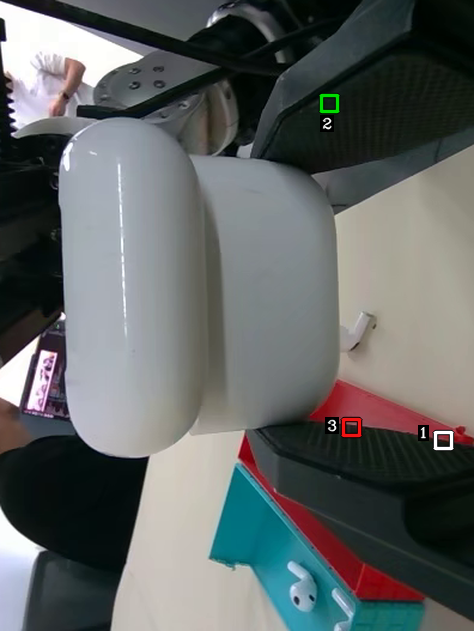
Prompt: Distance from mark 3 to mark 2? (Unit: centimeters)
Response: 5.6 cm

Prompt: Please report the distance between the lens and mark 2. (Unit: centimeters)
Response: 7.0 cm

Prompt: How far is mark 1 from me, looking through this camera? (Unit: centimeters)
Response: 7.7 cm

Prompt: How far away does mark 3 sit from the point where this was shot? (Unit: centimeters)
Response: 8.8 cm

